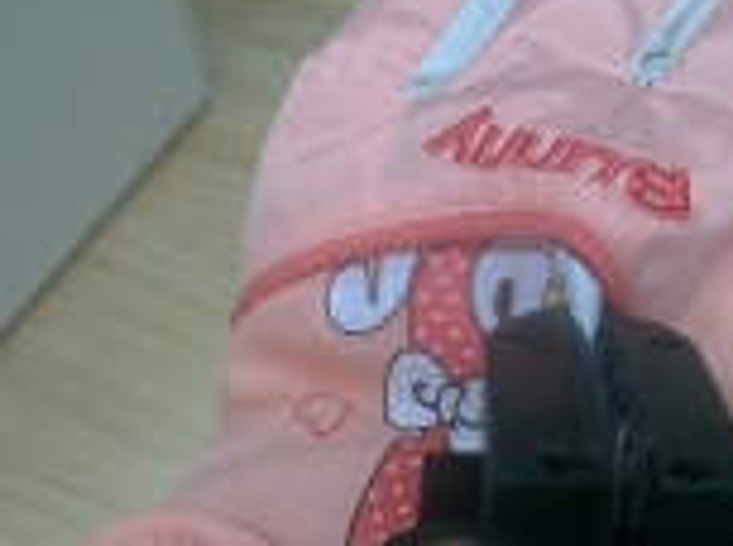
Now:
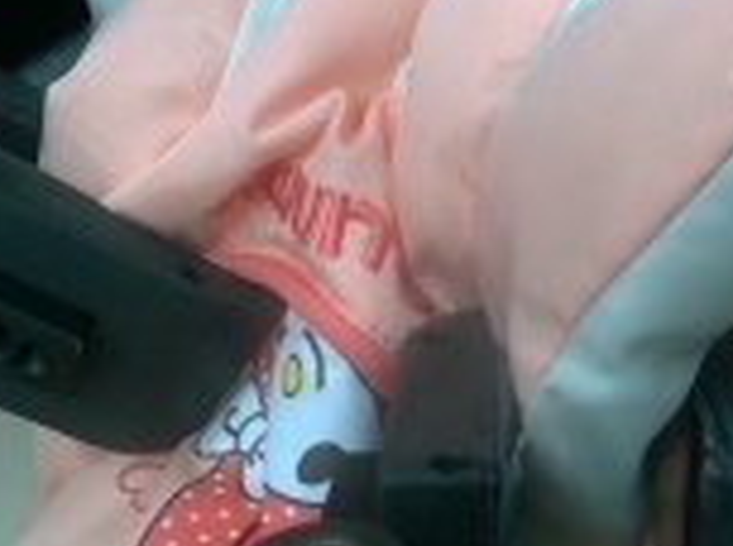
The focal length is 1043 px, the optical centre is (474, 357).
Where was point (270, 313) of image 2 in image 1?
moved
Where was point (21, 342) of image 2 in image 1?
moved
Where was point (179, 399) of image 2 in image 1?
moved
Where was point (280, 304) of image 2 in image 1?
moved
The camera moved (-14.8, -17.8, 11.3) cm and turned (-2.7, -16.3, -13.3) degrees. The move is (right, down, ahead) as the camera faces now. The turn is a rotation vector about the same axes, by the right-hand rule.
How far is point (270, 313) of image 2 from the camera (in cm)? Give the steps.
Match in image 1: it moved, so can't triangulate
Estimated depth ≈ 10.3 cm
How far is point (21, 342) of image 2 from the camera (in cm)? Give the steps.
Match in image 1: it moved, so can't triangulate
Estimated depth ≈ 9.7 cm
